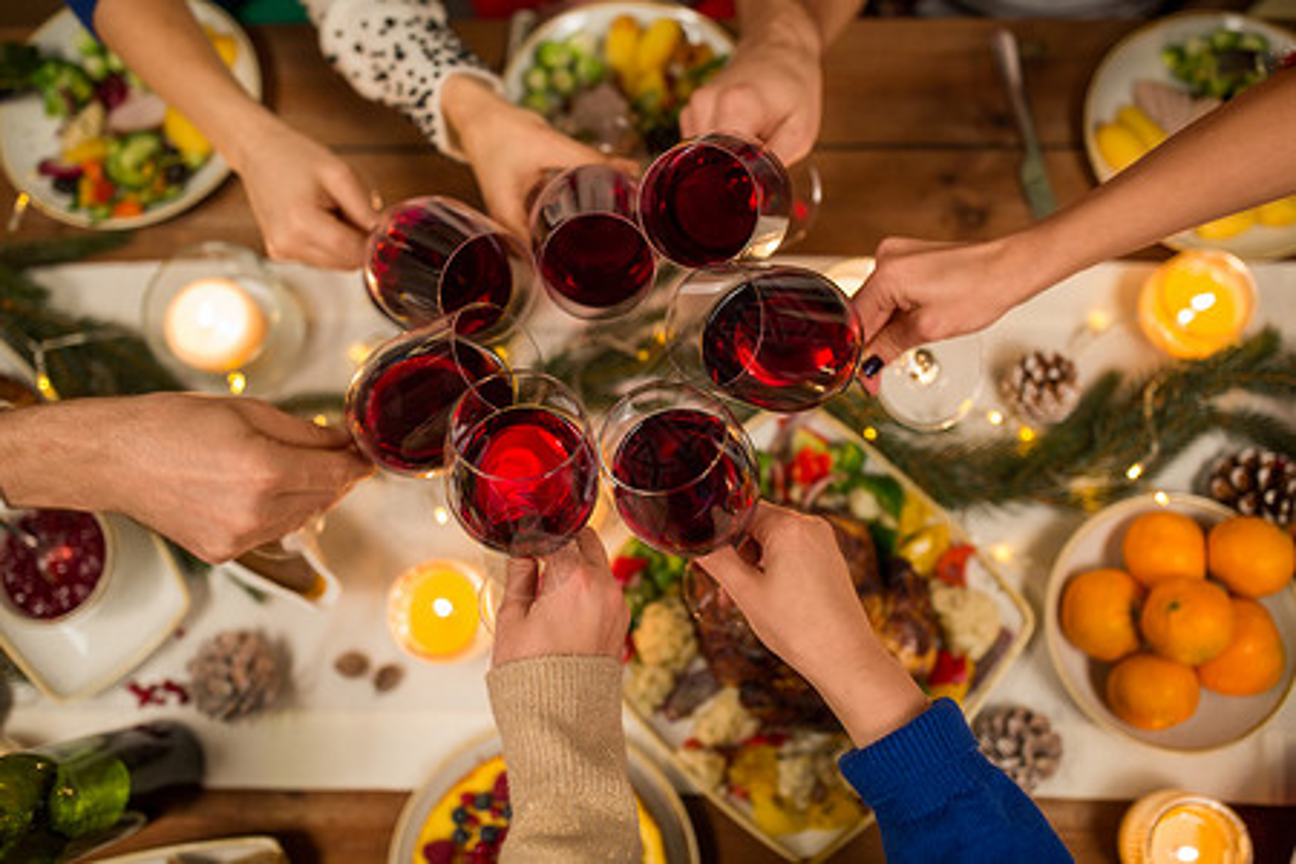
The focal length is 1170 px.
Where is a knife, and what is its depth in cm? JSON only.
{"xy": [1026, 125], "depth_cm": 84.9}
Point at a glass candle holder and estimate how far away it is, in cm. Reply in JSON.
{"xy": [223, 321], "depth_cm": 80.1}
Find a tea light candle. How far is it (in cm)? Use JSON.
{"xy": [1196, 303], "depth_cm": 78.1}
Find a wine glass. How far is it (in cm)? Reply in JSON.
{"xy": [427, 387], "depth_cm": 66.8}
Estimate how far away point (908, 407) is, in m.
0.796
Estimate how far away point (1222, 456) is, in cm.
80.2
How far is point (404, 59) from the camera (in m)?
0.798
